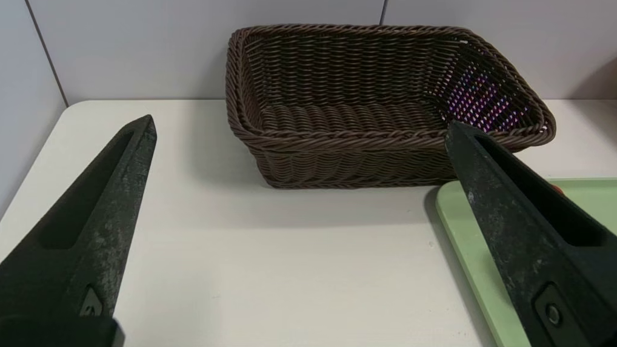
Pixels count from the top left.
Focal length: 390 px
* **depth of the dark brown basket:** 50.2 cm
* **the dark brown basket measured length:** 29.3 cm
